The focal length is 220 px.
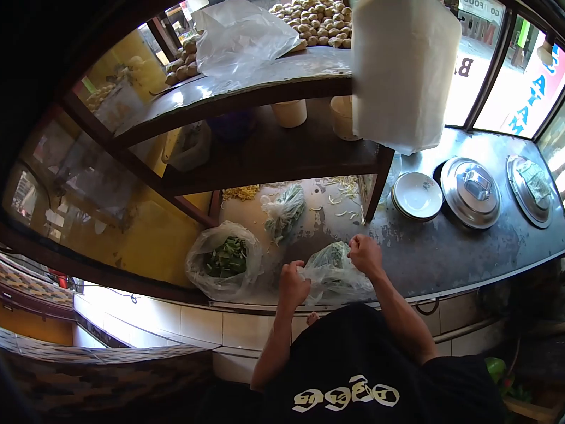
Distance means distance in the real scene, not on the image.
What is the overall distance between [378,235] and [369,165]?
0.998 ft

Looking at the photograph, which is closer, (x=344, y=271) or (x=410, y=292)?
(x=344, y=271)

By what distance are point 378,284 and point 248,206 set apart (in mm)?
518

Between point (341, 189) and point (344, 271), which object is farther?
point (341, 189)

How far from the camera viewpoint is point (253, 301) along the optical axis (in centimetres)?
64.7

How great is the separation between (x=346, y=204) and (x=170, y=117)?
572mm

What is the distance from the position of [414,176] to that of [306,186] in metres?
0.371

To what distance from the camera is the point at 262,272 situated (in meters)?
0.663

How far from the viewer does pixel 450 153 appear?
27.64 inches

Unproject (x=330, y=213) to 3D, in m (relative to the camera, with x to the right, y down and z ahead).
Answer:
(0.152, 0.005, 0.687)

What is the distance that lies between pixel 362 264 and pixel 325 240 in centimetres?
21.8

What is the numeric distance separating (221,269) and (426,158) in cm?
87.9

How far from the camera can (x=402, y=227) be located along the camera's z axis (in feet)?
2.024

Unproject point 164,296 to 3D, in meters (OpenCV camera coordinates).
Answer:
(-0.400, 0.275, 0.611)

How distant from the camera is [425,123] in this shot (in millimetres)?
214

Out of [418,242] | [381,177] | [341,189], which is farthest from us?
[341,189]

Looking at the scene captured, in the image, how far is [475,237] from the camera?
1.714 feet

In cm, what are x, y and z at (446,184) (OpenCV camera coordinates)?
(55.1, -9.8, 58.2)

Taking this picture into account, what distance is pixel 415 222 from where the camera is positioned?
60.8 cm

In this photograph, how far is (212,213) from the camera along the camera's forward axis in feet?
2.506

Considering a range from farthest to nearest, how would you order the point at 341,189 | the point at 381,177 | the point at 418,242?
the point at 341,189
the point at 418,242
the point at 381,177

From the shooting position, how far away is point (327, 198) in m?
0.709

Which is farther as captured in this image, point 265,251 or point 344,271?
point 265,251
